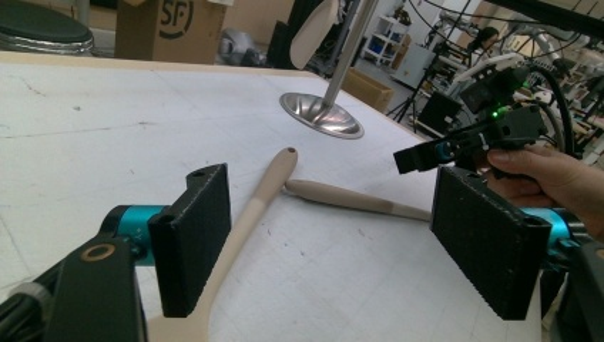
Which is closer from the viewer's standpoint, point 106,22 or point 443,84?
point 106,22

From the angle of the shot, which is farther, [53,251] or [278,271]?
[278,271]

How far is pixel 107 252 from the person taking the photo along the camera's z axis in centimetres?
6.3

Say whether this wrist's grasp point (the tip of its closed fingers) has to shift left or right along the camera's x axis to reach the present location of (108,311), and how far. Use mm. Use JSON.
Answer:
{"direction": "left", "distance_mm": 40}

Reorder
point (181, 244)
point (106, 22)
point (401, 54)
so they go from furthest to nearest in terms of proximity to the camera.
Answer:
point (401, 54) > point (106, 22) > point (181, 244)

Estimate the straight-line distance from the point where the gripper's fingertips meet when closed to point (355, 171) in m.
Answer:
0.280

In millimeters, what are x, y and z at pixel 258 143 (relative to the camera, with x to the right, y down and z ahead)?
(-50, -31, 354)

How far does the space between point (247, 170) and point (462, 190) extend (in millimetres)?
236

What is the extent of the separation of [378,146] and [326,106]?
11.2 centimetres

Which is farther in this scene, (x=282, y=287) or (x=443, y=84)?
(x=443, y=84)

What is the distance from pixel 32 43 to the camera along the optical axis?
0.839 metres

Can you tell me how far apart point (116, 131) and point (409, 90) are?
184.41 inches

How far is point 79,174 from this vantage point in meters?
0.218

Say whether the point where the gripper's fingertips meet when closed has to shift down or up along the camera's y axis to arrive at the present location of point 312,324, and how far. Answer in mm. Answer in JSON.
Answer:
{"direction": "down", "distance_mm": 87}

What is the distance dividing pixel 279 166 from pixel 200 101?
15.7cm

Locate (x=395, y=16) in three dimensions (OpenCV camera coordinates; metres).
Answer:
(1.314, -2.181, 4.346)

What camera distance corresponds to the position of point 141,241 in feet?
0.238

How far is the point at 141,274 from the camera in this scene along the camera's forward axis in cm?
17.6

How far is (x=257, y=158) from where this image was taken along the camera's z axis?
0.324m

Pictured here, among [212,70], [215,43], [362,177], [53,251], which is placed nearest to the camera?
[53,251]

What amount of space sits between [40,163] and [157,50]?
1630mm

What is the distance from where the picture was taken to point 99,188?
0.215m

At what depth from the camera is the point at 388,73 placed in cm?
462.5

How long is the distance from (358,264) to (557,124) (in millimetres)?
238

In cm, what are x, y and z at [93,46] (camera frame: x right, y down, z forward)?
(-69.0, -41.1, 101.3)

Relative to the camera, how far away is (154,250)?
68 millimetres

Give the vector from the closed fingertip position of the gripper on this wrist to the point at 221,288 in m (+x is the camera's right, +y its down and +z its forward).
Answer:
(-0.059, 0.064, 0.074)
